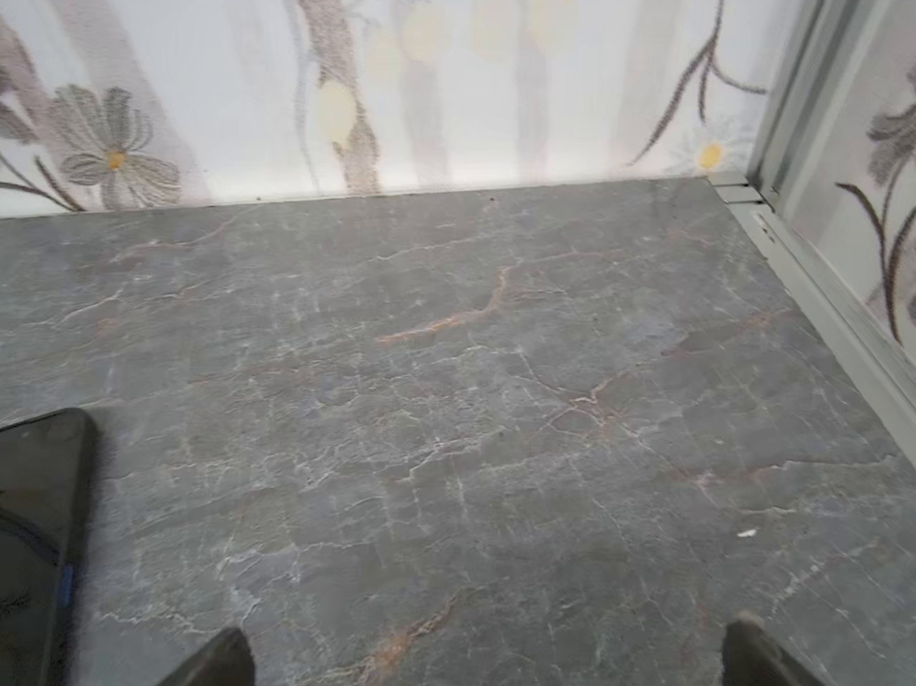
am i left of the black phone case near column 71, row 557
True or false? false
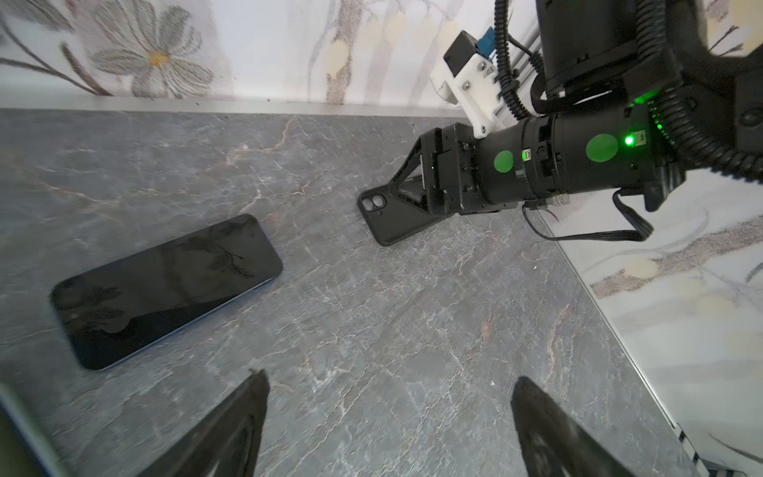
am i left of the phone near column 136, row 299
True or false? false
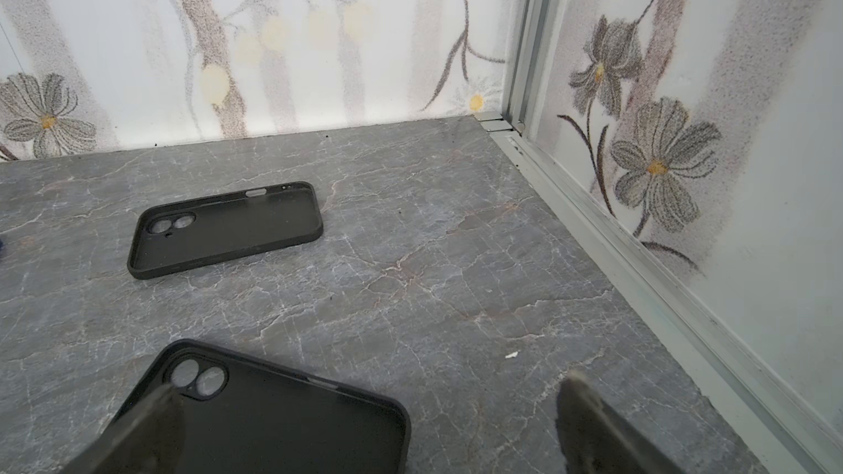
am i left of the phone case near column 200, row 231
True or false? false
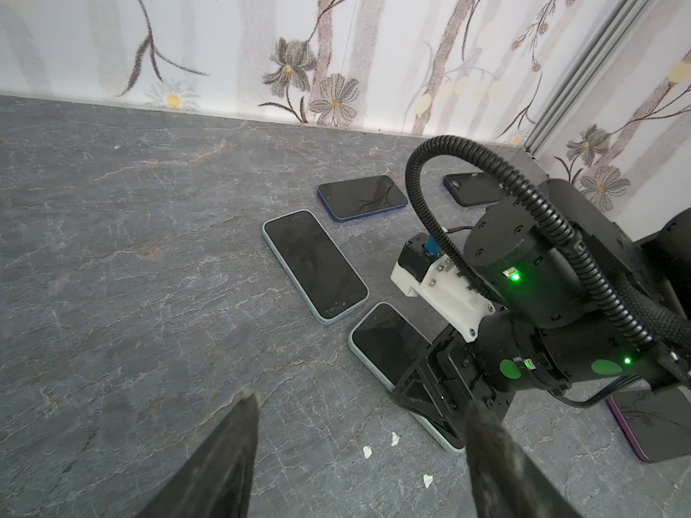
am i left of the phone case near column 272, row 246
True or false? false
